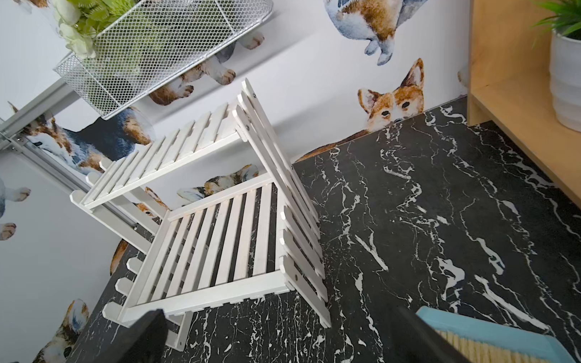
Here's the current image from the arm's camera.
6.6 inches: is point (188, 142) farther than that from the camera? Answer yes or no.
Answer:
Yes.
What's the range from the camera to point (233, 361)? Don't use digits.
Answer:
Fifteen inches.
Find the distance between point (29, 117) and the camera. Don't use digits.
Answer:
Twenty-three inches.
